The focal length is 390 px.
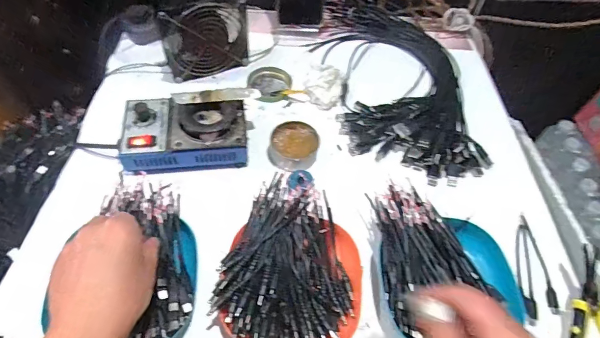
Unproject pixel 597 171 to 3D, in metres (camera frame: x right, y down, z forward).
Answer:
(0.646, 0.005, 0.842)

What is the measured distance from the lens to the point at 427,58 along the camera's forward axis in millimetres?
614

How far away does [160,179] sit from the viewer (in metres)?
0.432

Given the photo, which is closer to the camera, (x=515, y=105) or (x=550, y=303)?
(x=550, y=303)

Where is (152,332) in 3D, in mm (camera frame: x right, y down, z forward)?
(-130, 144, 340)

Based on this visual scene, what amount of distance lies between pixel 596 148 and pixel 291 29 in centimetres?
74.1

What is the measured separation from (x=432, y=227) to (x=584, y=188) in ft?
2.173

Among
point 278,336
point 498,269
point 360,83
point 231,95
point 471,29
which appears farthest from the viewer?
point 471,29

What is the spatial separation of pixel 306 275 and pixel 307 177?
0.369 feet

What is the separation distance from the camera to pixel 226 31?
547mm

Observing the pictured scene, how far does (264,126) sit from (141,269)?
0.907ft

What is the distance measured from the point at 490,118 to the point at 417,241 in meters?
0.272

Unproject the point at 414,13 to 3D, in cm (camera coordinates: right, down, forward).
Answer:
(20.0, -27.3, 67.8)

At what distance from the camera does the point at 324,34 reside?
0.653 metres

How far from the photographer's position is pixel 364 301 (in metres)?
0.410

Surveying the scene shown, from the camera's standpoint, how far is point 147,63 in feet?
1.909

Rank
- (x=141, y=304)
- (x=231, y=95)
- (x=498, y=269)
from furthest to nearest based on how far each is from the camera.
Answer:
(x=231, y=95)
(x=498, y=269)
(x=141, y=304)

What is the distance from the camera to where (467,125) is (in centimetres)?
54.8

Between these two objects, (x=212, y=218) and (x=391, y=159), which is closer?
(x=212, y=218)

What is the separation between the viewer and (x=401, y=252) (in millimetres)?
391

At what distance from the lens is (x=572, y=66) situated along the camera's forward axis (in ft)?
3.059

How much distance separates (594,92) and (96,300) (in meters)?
1.072

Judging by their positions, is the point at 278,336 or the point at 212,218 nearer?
the point at 278,336
